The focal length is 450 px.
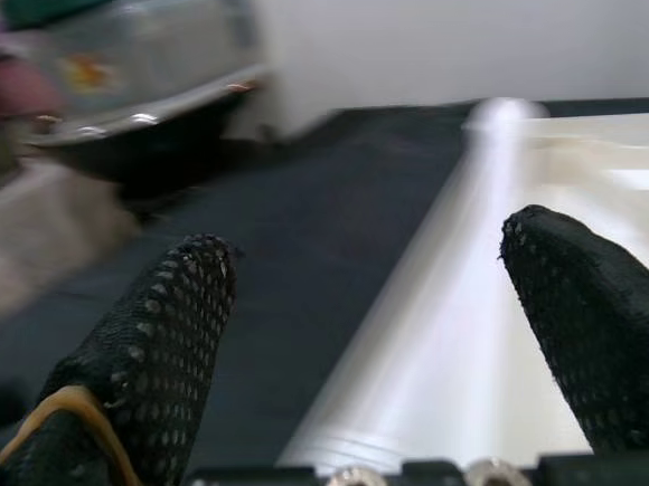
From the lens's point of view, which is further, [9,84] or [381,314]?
[9,84]

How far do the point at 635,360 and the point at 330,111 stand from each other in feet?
2.70

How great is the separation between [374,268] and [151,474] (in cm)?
27.3

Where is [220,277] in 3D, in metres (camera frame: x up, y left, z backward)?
(-0.007, 0.021, -0.095)

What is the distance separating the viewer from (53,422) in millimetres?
56

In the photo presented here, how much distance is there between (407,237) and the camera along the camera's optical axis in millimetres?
357

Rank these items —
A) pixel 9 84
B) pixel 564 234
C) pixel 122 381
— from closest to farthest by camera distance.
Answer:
pixel 122 381 → pixel 564 234 → pixel 9 84

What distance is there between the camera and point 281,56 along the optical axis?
83.8 cm

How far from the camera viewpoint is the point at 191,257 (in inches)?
3.29

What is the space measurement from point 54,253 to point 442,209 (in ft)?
2.83

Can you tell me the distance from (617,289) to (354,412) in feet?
0.55

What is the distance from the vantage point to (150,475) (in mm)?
63

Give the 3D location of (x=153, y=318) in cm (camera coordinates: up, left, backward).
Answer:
(-1.1, 2.5, -6.8)

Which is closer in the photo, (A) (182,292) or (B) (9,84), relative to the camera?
(A) (182,292)

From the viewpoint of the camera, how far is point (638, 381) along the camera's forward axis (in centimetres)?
6.0

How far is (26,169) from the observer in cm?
94.2

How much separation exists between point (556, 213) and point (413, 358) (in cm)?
15.5

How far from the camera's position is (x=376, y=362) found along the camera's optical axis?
0.24 meters

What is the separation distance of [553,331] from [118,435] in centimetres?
7.1

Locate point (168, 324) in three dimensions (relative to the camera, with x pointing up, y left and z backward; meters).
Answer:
(-0.013, 0.024, -0.070)

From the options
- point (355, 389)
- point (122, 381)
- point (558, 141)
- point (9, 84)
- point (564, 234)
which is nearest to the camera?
point (122, 381)

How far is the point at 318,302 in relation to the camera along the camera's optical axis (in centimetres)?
30.8

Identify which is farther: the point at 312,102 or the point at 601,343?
the point at 312,102
